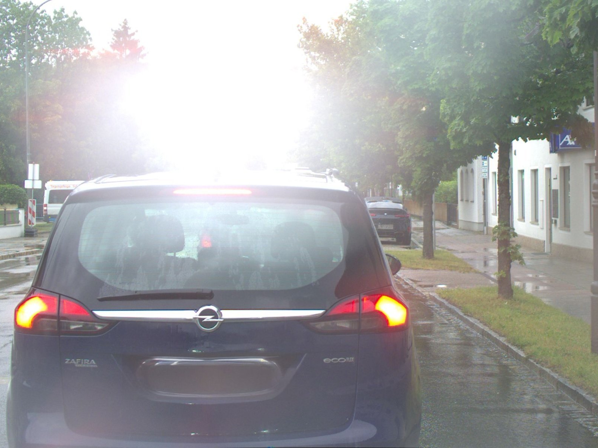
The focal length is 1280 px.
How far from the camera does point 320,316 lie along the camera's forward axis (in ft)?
16.8

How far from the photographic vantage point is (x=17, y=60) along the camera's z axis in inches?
2251

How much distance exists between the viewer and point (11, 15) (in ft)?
190

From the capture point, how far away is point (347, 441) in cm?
507

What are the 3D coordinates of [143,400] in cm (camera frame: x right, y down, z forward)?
(-61, 69, 502)

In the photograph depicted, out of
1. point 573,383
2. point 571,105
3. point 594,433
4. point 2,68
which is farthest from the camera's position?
point 2,68

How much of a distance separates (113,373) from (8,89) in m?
53.9

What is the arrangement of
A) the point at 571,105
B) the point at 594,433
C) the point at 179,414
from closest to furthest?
the point at 179,414
the point at 594,433
the point at 571,105

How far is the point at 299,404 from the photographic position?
5005mm

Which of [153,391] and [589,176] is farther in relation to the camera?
[589,176]

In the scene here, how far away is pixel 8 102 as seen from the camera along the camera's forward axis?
58.7 metres

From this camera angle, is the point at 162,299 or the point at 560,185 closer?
the point at 162,299

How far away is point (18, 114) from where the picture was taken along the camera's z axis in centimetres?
5745

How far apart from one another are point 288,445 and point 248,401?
0.23 m

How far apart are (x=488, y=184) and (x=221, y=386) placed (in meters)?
50.8

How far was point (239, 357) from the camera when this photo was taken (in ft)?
16.5

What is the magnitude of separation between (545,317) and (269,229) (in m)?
11.3

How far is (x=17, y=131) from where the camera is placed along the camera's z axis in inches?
2316

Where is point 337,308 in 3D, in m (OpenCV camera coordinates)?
(0.15, 0.33, 5.09)

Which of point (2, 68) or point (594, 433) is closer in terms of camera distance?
point (594, 433)

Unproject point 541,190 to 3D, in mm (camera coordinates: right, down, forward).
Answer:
(7330, -1013, 38611)

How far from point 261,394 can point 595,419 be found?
4.66 meters

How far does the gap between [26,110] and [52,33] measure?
158 inches
